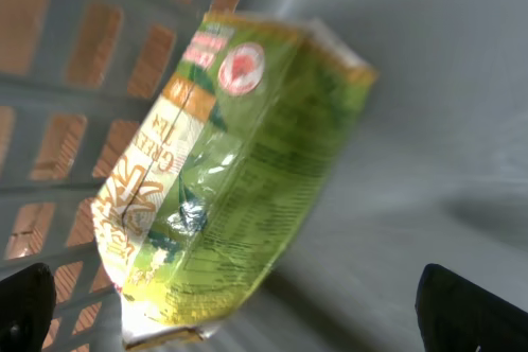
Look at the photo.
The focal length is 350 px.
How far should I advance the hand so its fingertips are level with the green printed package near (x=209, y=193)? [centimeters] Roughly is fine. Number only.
2

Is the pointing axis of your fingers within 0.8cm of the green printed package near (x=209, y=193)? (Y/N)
N.

